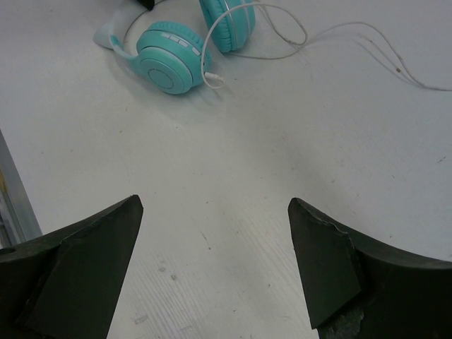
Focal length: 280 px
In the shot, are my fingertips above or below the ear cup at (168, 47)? below
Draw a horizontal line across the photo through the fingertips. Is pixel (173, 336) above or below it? below
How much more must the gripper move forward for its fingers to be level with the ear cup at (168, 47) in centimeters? 21.4 cm
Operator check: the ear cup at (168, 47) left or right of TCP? left
